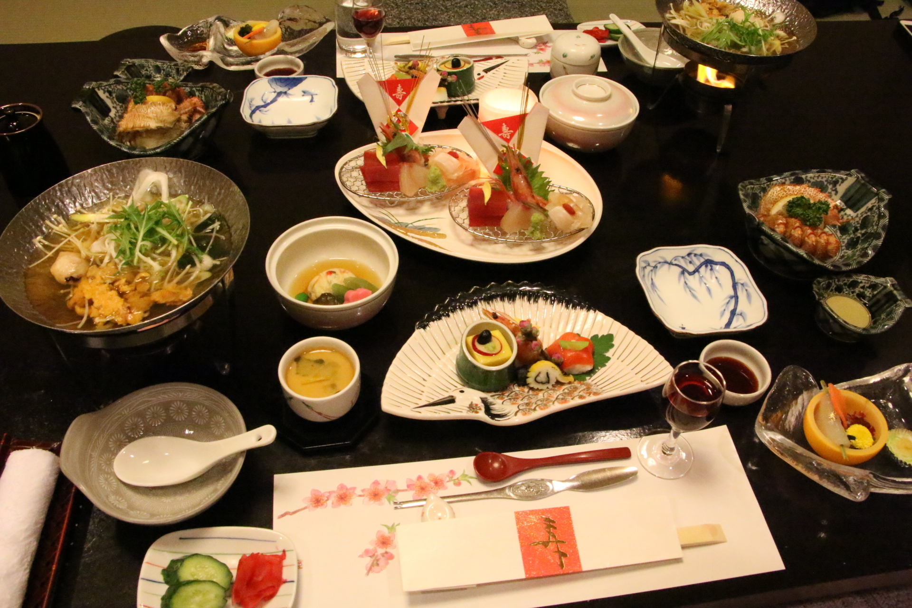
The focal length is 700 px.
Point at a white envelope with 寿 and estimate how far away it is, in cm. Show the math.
Location: (536, 542)
Edges: (402, 559), (676, 529)
Span in pixels = √((676 - 402)² + (559 - 529)²) = 276 px
Physical span ≈ 20.1 cm
Depth = focal length × physical span / span in pixels = 700 × 20.1 / 276 = 51.0 cm
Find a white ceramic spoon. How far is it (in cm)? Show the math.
Location: (182, 456)
Edges: (114, 470), (274, 436)
Span in pixels = √((274 - 114)² + (470 - 436)²) = 164 px
Physical span ≈ 12.5 cm
Depth = focal length × physical span / span in pixels = 700 × 12.5 / 164 = 53.4 cm
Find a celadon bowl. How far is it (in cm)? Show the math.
Location: (151, 422)
Edges: (64, 473), (244, 426)
Span in pixels = √((244 - 64)² + (473 - 426)²) = 186 px
Physical span ≈ 14.3 cm
Depth = focal length × physical span / span in pixels = 700 × 14.3 / 186 = 53.8 cm
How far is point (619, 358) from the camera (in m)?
0.63
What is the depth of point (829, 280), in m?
0.69
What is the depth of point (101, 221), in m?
0.63
